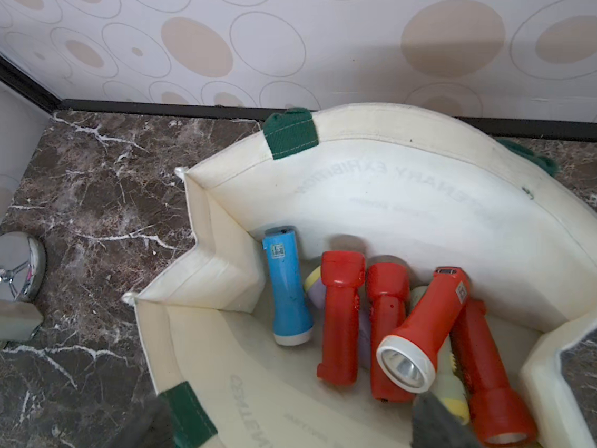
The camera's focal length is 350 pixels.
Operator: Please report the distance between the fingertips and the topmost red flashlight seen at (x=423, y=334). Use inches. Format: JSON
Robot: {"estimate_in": 9.3}
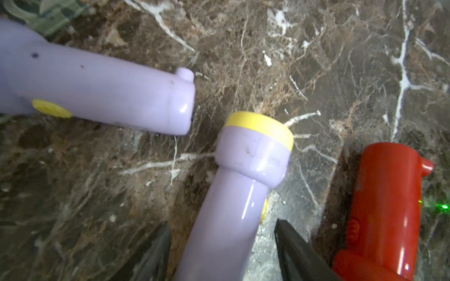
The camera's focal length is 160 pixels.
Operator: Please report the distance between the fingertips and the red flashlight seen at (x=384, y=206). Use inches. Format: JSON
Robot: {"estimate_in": 4.6}
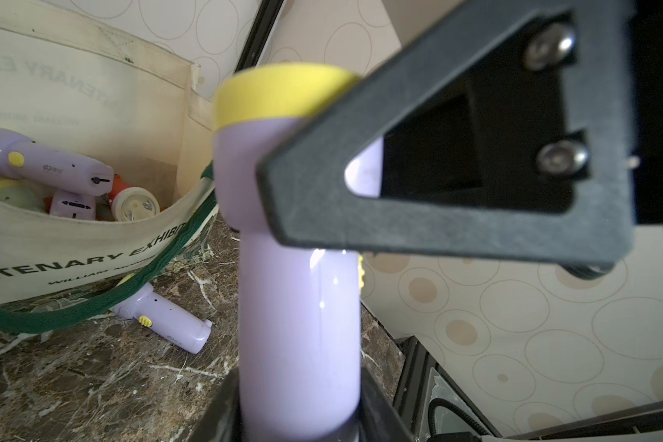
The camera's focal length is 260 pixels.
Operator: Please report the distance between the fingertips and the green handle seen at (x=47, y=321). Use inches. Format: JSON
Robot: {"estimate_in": 8.2}
